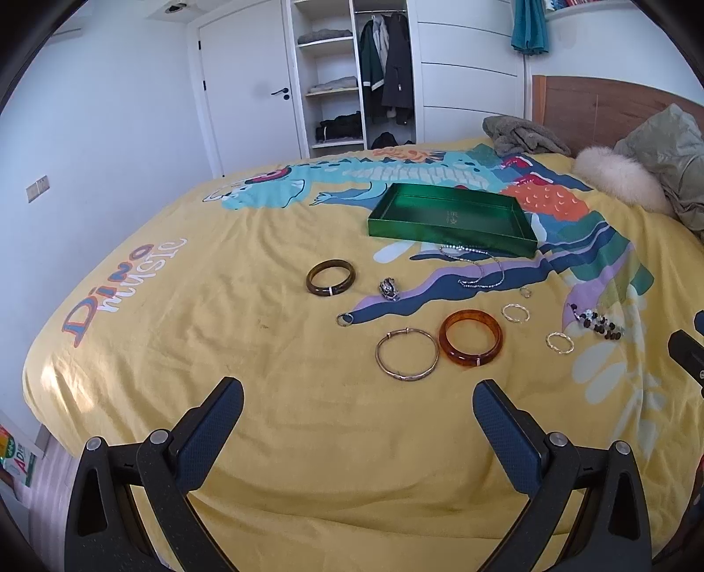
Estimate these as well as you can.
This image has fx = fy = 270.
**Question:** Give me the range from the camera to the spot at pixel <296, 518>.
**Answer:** 0.164 m from the camera.

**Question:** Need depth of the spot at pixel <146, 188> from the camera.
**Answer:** 1.420 m or so.

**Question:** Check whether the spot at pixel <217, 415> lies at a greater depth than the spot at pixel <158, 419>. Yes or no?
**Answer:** no

